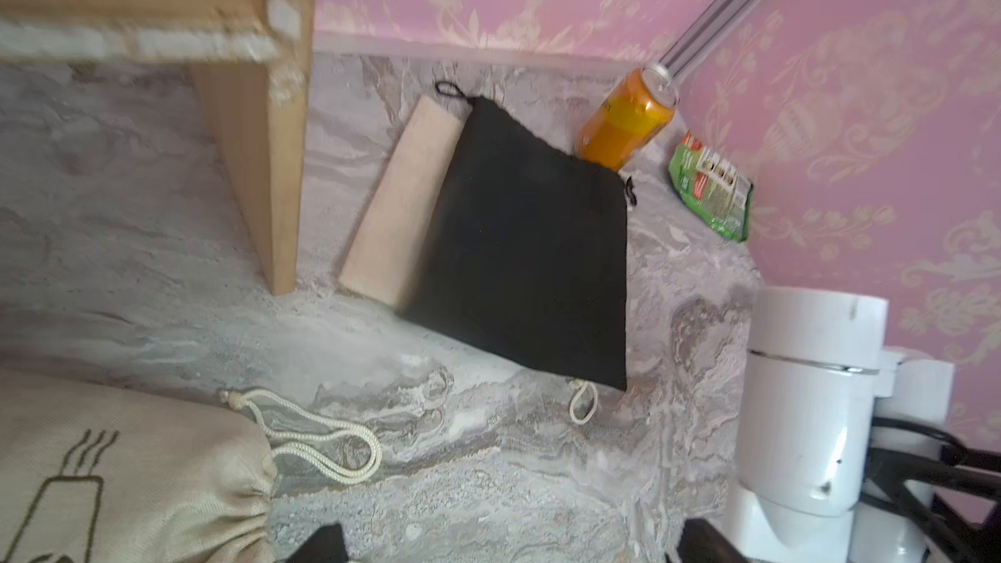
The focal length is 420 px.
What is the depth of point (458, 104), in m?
0.449
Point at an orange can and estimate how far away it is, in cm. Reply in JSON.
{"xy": [638, 108], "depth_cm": 42.5}
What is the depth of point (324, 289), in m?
0.320
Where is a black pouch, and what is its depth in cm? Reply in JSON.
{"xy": [521, 271], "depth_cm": 38.9}
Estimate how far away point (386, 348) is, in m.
0.328
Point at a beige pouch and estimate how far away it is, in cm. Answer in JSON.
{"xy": [98, 494], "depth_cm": 18.2}
